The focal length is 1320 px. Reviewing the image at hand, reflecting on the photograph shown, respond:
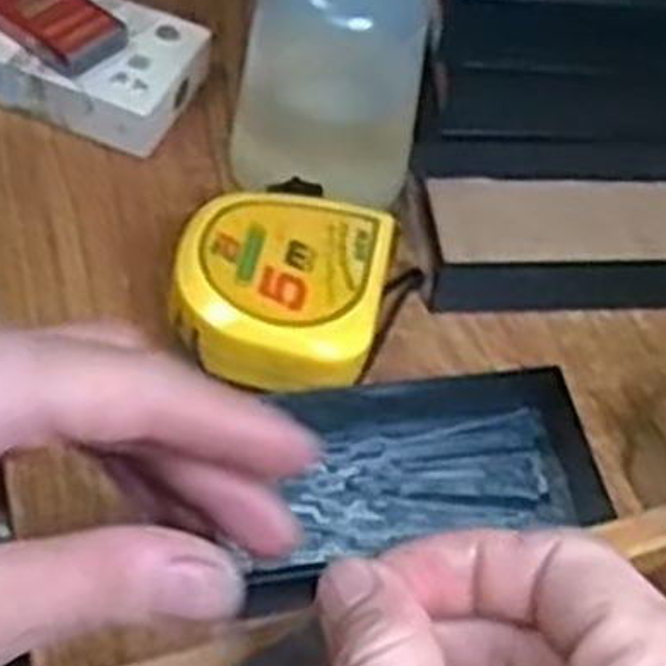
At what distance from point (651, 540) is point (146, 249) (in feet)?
0.650

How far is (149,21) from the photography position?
0.504 metres

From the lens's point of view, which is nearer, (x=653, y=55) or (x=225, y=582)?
(x=225, y=582)

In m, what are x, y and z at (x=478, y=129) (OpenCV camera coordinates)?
(0.053, -0.075, 0.480)

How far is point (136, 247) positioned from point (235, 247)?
2.17 inches

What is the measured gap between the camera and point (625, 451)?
1.427 feet

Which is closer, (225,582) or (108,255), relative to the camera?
(225,582)

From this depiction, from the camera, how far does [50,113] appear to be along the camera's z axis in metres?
0.495

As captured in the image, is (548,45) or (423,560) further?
(548,45)

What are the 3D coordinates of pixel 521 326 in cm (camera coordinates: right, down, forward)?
(6.7, -0.3, 46.5)

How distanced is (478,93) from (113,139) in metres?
0.136

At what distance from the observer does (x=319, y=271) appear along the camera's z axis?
0.425 metres

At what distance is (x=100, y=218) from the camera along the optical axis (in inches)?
18.57

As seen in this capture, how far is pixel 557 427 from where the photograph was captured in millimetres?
428

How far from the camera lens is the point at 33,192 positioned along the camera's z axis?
1.549 ft

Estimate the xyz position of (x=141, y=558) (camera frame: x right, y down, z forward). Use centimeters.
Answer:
(-4.1, 4.8, 28.3)

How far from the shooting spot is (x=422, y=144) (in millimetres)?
477

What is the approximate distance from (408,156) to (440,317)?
0.062 metres

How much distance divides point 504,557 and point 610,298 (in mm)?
207

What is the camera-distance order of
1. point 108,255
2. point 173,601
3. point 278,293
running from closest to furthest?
point 173,601 → point 278,293 → point 108,255

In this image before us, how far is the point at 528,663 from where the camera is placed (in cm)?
29.0

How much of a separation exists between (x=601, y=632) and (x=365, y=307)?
7.19 inches

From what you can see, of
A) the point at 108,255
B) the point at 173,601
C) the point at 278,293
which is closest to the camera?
the point at 173,601
